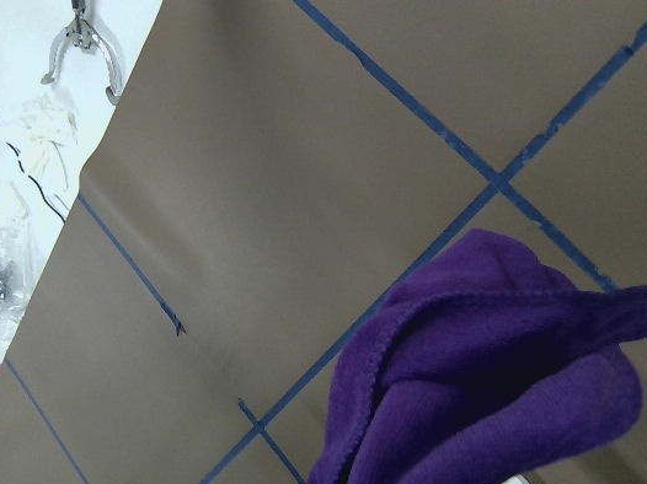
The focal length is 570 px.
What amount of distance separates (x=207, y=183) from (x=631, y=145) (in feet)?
1.372

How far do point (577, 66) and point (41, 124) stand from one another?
84.4 cm

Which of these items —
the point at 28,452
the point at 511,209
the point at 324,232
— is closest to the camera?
the point at 511,209

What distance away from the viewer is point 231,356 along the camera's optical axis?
676mm

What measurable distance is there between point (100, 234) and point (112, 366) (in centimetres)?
19.8

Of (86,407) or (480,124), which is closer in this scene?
(480,124)

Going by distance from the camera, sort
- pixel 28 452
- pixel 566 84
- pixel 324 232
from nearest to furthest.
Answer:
pixel 566 84 → pixel 324 232 → pixel 28 452

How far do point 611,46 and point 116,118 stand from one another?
54.4 cm

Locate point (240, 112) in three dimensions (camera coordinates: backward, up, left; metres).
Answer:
(-0.598, 0.136, 0.087)

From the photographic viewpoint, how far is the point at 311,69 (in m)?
0.544

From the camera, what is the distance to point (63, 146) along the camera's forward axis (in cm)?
92.8

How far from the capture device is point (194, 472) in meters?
0.757

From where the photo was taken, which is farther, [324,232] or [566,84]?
[324,232]

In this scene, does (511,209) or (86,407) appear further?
(86,407)

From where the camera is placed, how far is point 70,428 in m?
0.905

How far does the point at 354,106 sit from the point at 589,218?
0.725 feet

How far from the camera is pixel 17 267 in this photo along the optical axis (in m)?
1.053

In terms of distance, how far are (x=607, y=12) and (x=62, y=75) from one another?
0.790 m

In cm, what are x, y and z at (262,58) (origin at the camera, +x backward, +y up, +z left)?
(-57.0, 18.4, 6.1)

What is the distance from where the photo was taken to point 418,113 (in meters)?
0.497

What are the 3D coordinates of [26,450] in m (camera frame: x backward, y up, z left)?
(-1.003, -0.379, 0.540)

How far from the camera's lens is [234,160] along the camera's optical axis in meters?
0.614

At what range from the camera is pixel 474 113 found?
0.472 m
